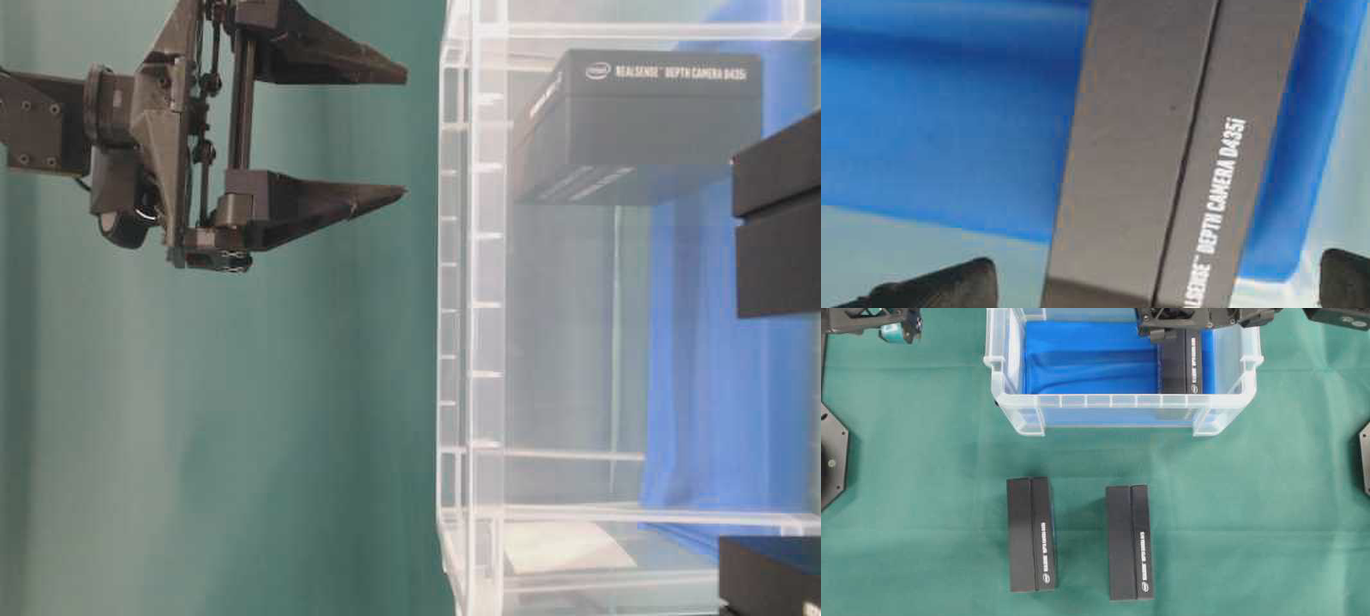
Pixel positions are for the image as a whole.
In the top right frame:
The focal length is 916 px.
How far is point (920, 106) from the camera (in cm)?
32.4
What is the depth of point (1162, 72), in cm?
23.1
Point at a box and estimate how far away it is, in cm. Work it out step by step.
Pixel: (1173, 130)
Edge pixels: (1074, 109), (1270, 146)
Size in pixels = sqrt((1270 - 1074)^2 + (146 - 109)^2) = 199 px
Actual size: about 5.1 cm
Depth = focal length * actual size / size in pixels = 916 * 5.1 / 199 = 23.5 cm
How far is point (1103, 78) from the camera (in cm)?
23.2
